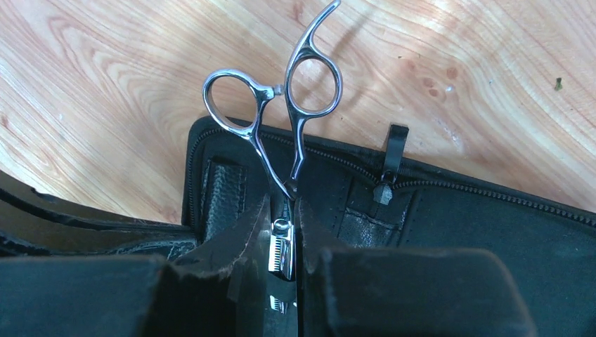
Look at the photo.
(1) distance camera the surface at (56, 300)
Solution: roughly 3 cm
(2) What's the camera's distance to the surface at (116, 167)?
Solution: roughly 19 cm
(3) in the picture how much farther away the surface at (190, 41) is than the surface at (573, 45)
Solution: roughly 3 cm
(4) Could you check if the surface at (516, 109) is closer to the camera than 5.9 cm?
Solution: nope
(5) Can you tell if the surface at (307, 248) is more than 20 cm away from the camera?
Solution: nope
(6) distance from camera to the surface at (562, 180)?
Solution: roughly 14 cm
